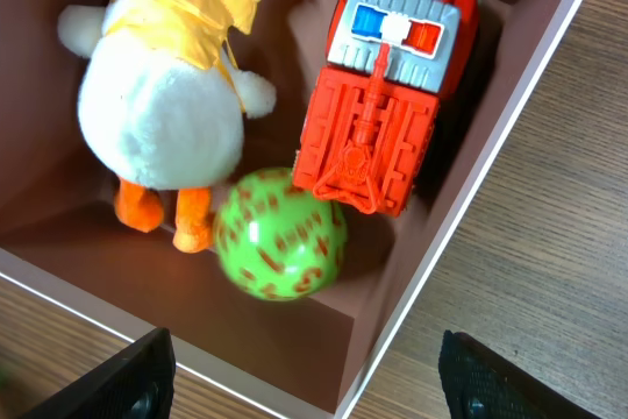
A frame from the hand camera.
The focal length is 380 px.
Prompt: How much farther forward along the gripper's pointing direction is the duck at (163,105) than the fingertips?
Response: About 0.077 metres

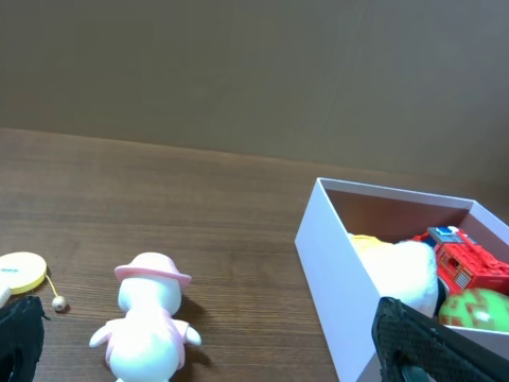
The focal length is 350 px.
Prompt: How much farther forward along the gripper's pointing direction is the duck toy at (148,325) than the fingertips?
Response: About 0.106 metres

